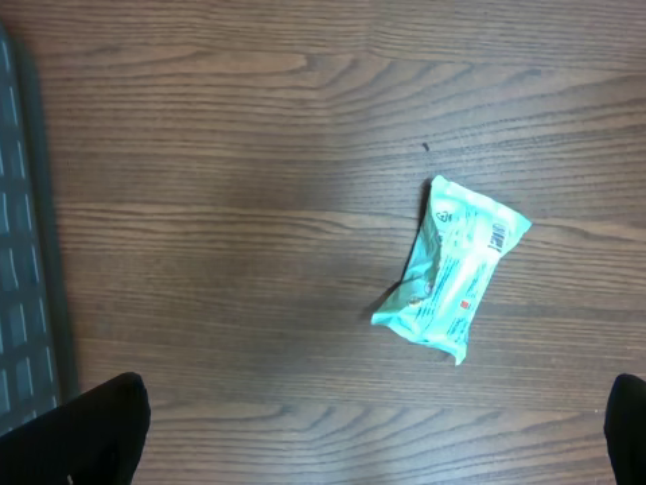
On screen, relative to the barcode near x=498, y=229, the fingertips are lower.
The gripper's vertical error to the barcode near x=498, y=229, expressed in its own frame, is 2.5 inches down.
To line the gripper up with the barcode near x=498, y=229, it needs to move 3.8 inches right.
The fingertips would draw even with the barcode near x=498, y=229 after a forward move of 9.1 inches.
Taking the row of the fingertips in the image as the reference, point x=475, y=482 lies below it.
